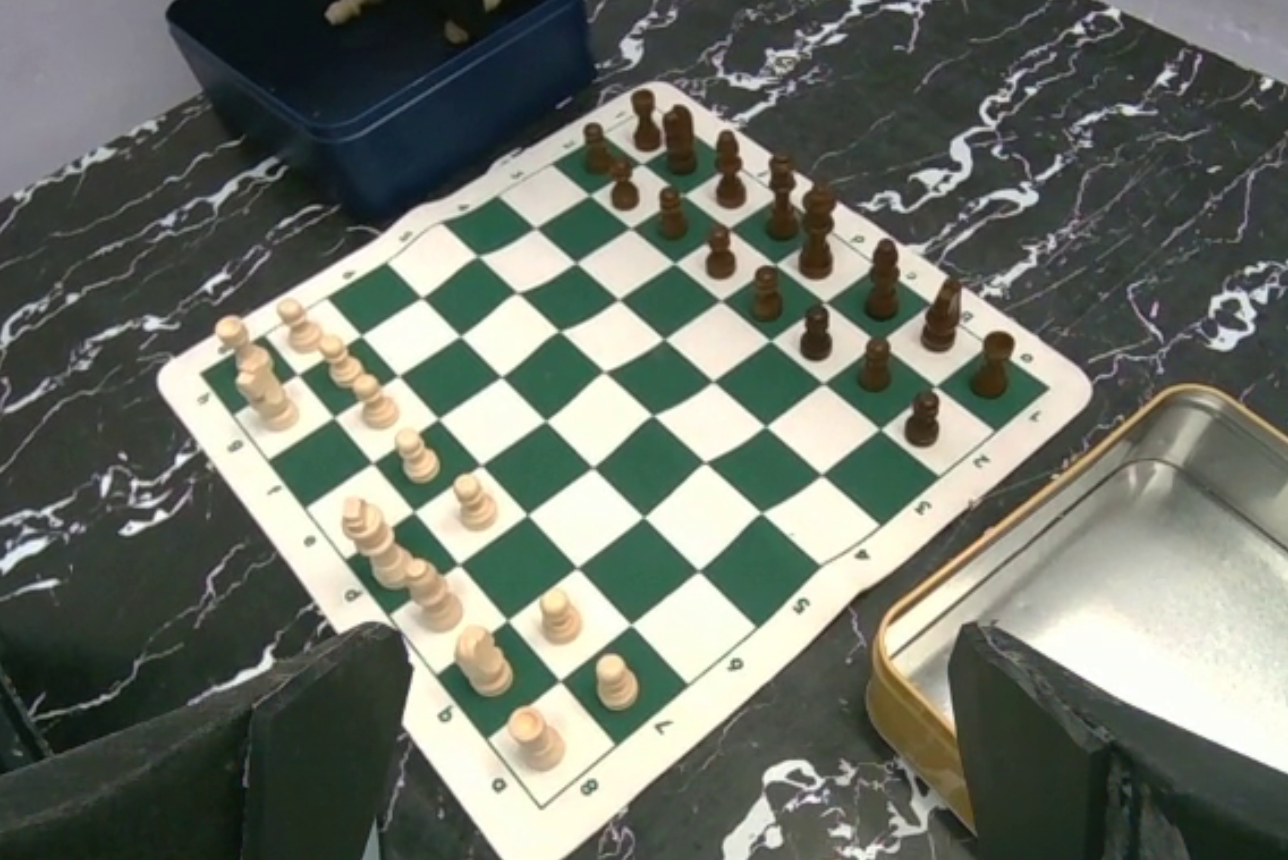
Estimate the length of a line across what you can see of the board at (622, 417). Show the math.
Physical size: about 33.0 cm
Edge pixels: (342, 628), (875, 228)
Size in the image = sqrt((875 - 342)^2 + (628 - 228)^2) = 666 px
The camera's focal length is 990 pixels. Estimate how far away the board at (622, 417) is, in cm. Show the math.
Distance = focal length * physical size / size in the image = 990 * 33.0 / 666 = 49.1 cm
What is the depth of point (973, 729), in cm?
13.7
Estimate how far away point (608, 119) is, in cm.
57.8
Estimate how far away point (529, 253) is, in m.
0.52
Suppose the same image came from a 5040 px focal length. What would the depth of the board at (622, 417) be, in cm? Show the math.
Distance = focal length * physical size / size in the image = 5040 * 33.0 / 666 = 249.7 cm
